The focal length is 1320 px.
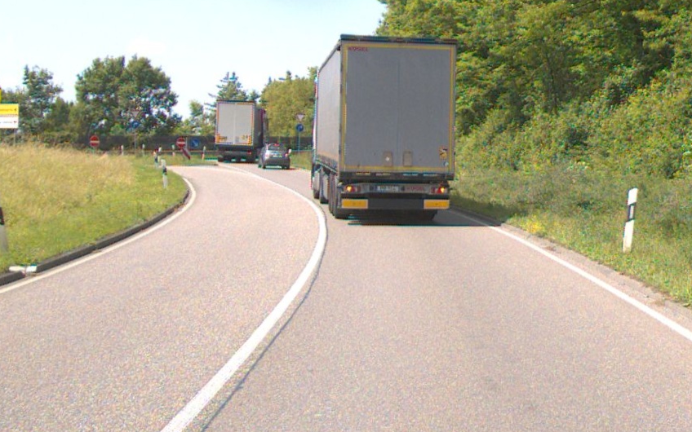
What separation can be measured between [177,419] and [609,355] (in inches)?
146

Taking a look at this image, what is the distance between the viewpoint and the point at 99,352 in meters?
10.8

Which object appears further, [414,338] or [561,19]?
[561,19]

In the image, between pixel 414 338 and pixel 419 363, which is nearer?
pixel 419 363

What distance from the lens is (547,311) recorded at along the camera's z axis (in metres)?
13.0

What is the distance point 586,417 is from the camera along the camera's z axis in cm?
768

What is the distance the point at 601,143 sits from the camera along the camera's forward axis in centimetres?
3481

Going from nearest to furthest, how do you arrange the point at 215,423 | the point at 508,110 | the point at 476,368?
the point at 215,423, the point at 476,368, the point at 508,110

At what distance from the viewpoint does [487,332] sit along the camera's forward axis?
11606 mm

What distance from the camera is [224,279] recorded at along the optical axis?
1695cm

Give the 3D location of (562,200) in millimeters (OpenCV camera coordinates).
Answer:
(5138, -343, 31046)

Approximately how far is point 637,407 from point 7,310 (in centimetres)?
811

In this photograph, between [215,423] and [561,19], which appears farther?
[561,19]

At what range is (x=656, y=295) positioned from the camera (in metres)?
14.4

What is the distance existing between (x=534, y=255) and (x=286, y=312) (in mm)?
7927

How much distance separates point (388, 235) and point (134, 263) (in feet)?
22.2

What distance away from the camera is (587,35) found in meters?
43.4

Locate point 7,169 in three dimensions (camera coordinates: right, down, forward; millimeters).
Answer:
(-7716, -1029, 31693)

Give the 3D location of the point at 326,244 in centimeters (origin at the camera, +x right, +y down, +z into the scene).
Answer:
(-31, 45, 2285)

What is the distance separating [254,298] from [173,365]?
461 centimetres

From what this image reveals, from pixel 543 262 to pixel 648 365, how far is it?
9.50 m

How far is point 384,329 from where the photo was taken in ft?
38.8

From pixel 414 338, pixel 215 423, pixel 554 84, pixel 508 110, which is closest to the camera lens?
pixel 215 423
